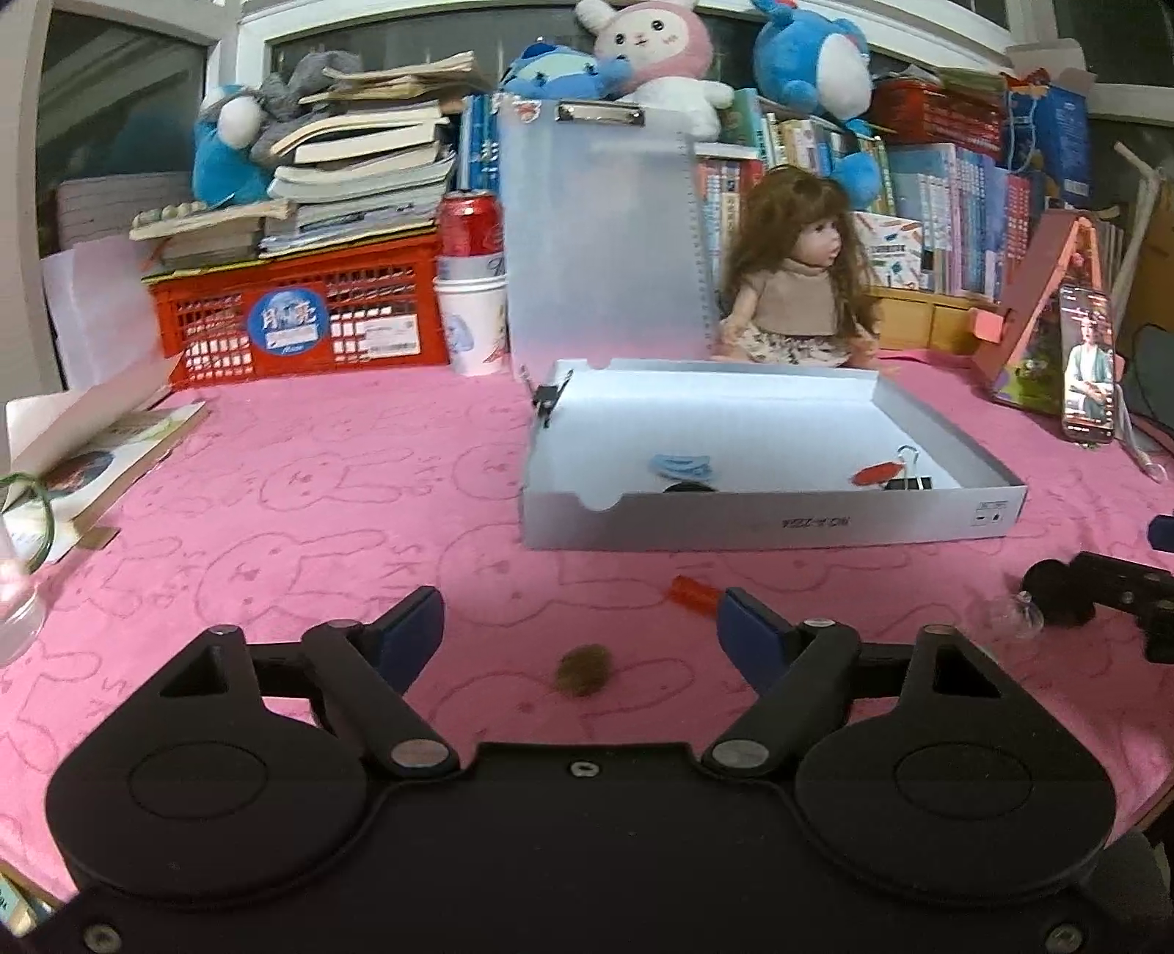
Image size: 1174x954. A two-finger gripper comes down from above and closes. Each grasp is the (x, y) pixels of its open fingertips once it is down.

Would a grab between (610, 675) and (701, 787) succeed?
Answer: No

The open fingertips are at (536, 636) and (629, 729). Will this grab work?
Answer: Yes

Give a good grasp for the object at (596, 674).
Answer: [[555, 650], [612, 707]]

